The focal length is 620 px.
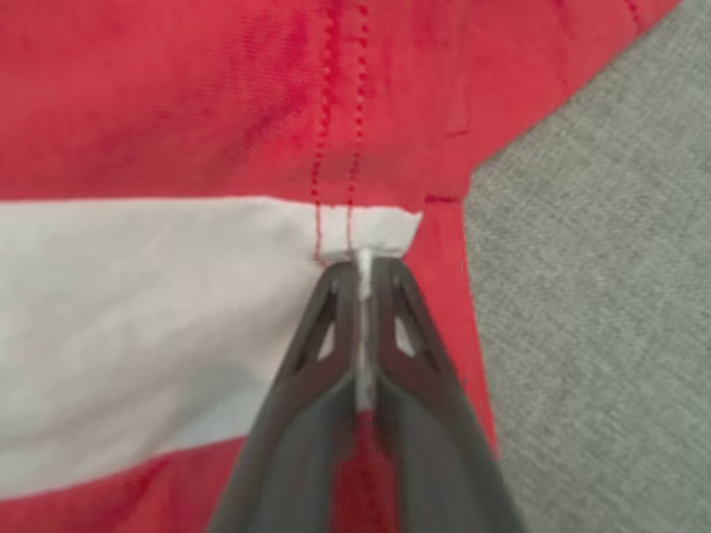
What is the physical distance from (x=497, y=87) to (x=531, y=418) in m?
0.055

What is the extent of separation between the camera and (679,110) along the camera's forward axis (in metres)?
0.116

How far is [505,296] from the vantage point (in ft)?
0.336

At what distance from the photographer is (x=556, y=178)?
108mm

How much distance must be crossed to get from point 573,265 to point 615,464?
3.2cm

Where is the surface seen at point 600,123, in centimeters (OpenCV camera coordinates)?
(4.5, -2.6, 11.2)

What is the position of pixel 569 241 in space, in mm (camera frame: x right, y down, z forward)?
(37, -4, 106)

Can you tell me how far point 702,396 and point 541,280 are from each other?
33 millimetres

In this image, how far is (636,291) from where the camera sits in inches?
4.20

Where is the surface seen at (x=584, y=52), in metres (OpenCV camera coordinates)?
(0.041, -0.038, 0.109)

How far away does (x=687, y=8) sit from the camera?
0.122m

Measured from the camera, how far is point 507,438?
9.8 cm

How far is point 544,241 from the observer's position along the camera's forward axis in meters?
0.106

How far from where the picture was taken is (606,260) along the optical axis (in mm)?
107

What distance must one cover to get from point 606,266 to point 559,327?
14 mm

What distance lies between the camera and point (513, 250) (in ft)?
0.341
